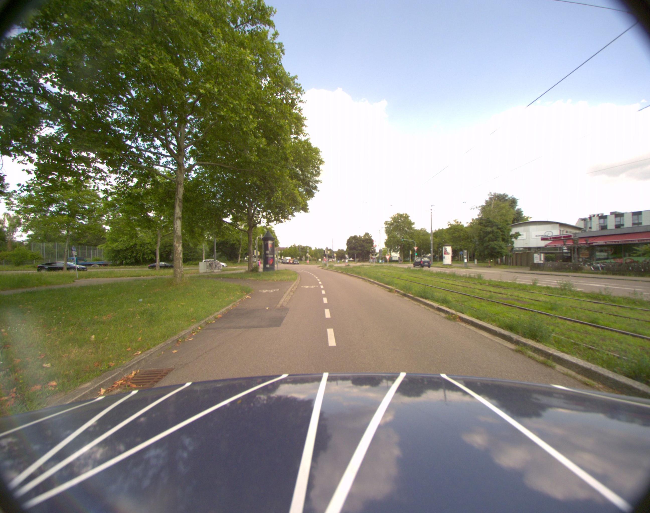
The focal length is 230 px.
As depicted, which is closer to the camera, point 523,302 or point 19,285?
point 523,302

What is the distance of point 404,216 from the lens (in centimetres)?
7996

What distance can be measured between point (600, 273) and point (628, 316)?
20.8 m

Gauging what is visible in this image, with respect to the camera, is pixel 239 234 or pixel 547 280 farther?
pixel 239 234

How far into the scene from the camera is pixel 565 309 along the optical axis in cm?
670

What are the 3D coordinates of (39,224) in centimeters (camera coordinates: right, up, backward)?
(-3187, 383, -2541)

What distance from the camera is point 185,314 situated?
623 cm

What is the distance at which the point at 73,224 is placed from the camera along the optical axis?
91.0 feet

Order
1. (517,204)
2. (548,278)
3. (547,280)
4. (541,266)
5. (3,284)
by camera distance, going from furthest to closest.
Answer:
(517,204) → (541,266) → (548,278) → (547,280) → (3,284)

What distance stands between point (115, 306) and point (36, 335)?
2152 millimetres

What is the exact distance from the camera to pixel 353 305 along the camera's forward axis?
778 cm

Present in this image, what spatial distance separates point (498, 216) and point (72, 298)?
49195 mm

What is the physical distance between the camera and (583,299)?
27.0ft

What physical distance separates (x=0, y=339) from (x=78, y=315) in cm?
174

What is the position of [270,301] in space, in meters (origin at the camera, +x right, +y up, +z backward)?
(-2.13, -1.62, -8.69)

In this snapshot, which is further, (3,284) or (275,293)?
(3,284)

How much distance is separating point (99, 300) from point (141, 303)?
91.7 inches

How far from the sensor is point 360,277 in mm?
17368

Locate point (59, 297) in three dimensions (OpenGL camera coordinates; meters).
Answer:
(-10.68, -1.53, -9.14)

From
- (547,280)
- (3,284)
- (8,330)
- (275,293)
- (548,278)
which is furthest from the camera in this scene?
(548,278)

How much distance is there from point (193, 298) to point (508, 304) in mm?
10852

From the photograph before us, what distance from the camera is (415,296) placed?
824 cm

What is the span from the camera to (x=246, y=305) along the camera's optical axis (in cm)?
817
